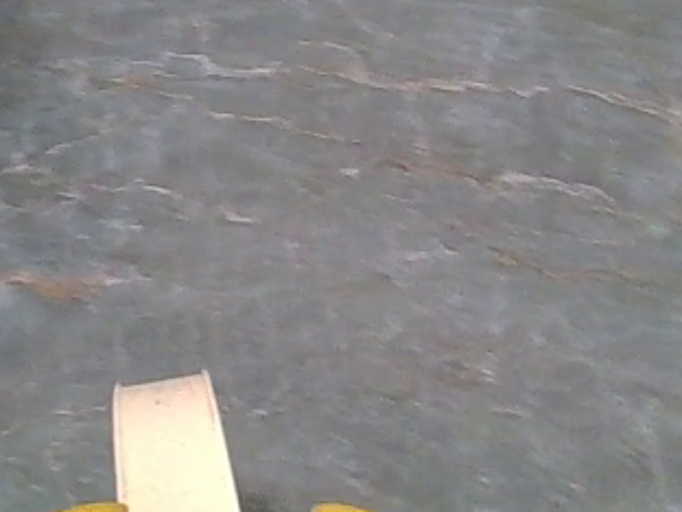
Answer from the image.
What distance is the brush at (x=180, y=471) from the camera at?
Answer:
Roughly 0.161 m.
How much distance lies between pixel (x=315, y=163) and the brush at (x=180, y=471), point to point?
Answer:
About 0.161 m apart.
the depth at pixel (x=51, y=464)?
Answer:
Roughly 0.258 m.
